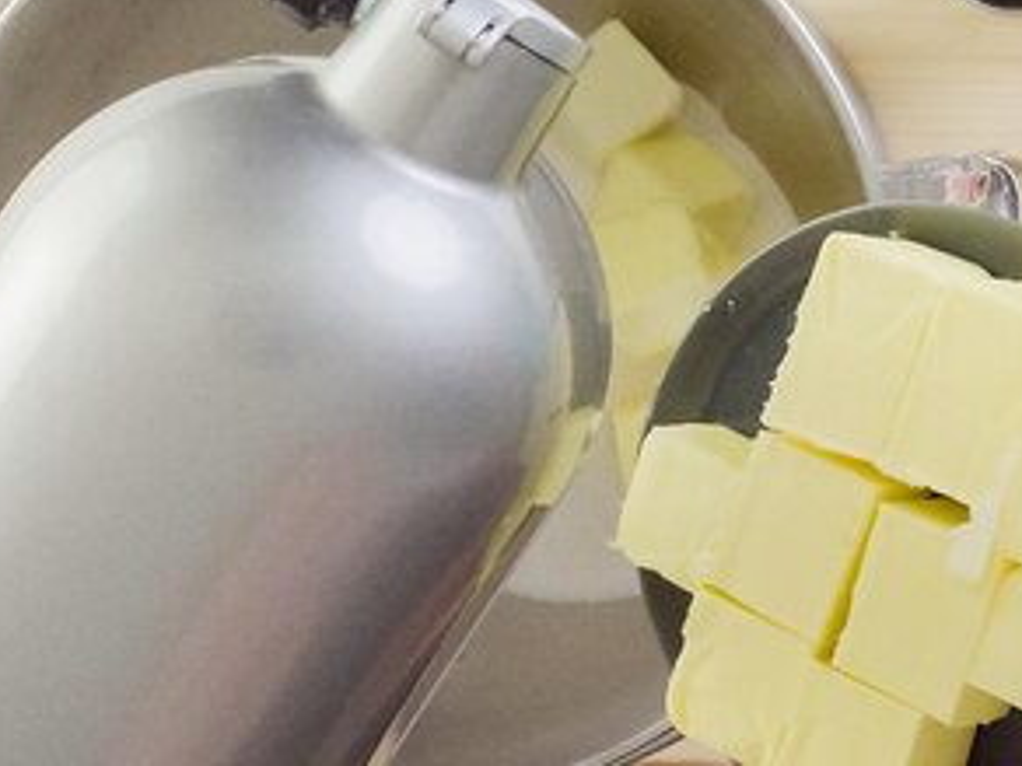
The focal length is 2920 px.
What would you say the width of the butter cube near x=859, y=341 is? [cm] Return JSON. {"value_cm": 3.5}
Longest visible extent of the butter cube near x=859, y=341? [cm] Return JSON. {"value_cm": 6.2}
